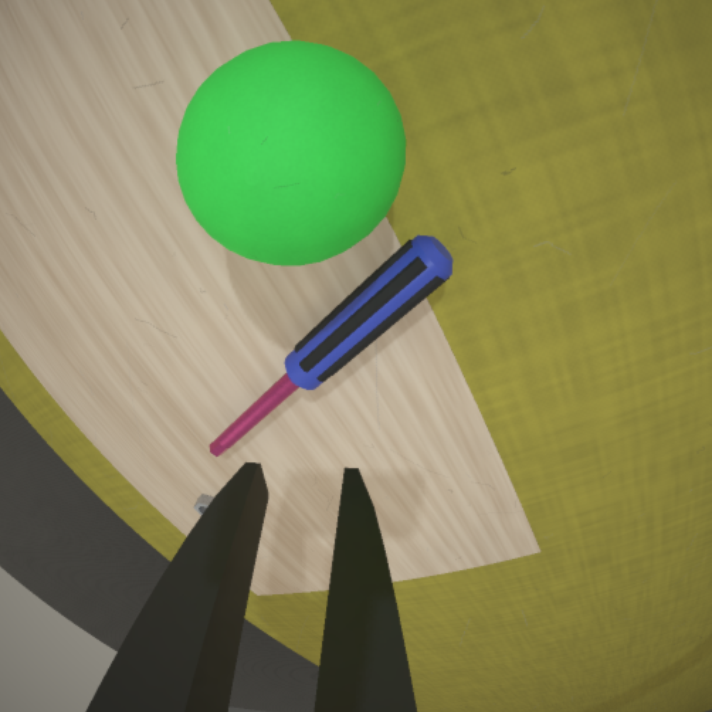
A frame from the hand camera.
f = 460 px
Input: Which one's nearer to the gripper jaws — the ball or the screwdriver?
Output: The screwdriver.
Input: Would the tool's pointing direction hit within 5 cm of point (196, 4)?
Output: No.
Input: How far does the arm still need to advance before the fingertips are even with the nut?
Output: Roughly 5.9 cm.
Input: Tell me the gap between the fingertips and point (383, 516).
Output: Roughly 11.8 cm.
